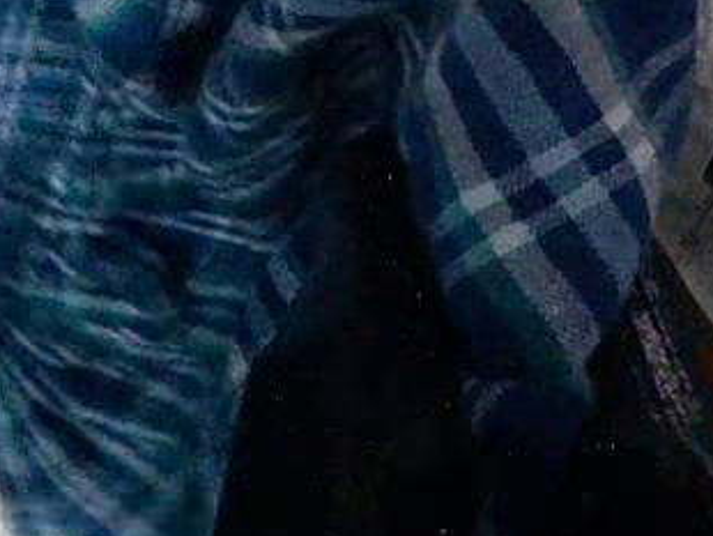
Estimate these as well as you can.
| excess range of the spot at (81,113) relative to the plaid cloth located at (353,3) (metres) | 0.038 |
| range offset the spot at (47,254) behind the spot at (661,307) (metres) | 0.058 |
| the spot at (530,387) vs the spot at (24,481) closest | spot at (530,387) |
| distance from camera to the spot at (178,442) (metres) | 0.126 |
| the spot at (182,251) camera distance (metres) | 0.112 |
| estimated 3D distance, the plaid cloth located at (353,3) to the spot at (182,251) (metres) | 0.051 |
